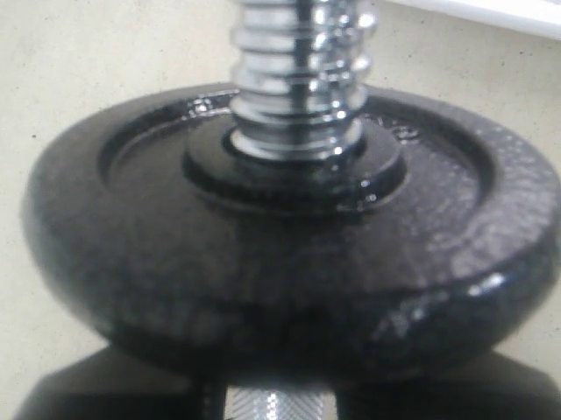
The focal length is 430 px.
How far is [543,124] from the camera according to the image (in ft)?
0.663

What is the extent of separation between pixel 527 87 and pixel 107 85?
0.228 meters

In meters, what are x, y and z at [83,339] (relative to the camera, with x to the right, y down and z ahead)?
(-0.113, 0.086, 0.252)

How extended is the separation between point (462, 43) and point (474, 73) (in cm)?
1.7

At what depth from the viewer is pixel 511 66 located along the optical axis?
0.683 ft

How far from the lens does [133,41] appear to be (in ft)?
0.851

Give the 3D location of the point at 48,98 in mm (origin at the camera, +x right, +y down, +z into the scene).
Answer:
(-143, -57, 271)

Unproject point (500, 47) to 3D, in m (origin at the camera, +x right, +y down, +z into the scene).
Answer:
(0.107, -0.069, 0.210)

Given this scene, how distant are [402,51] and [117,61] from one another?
16.5cm

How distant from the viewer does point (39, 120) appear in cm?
27.2

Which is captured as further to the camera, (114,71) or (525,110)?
(114,71)

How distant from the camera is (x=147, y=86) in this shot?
0.832ft

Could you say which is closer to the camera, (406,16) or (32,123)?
(406,16)

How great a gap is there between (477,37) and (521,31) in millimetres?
19

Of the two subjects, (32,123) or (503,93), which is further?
(32,123)

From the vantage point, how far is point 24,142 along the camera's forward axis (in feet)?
0.896

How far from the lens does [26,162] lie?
0.271 m

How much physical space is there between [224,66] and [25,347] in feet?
0.670

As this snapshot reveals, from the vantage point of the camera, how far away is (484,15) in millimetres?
201

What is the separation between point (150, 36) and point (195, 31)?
3.0 centimetres

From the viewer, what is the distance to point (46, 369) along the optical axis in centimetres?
25.5
